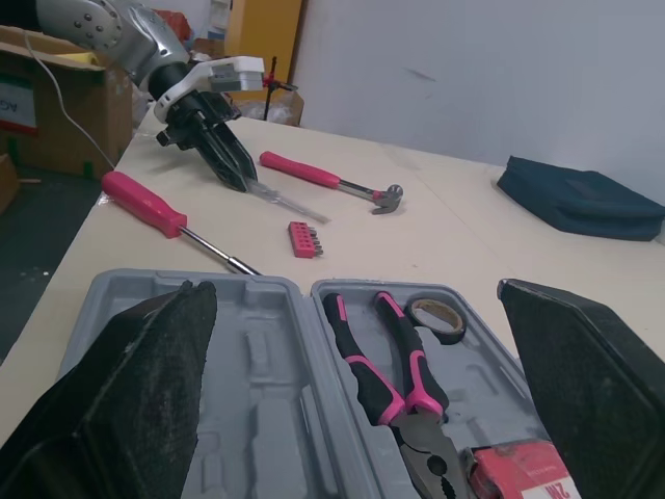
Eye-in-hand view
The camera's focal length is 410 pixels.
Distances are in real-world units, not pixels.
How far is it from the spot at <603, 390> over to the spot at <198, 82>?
40.9 centimetres.
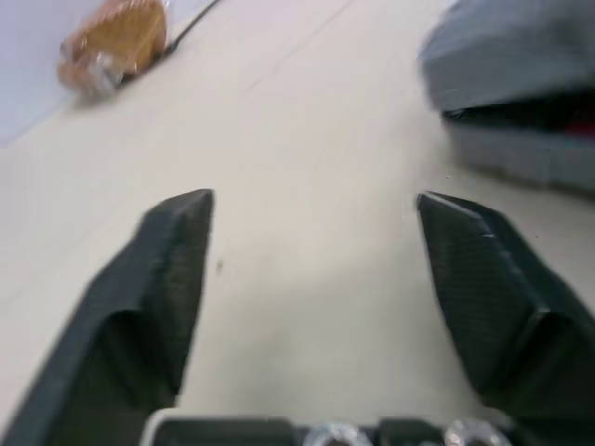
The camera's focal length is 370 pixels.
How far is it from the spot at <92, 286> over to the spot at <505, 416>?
7.9 centimetres.
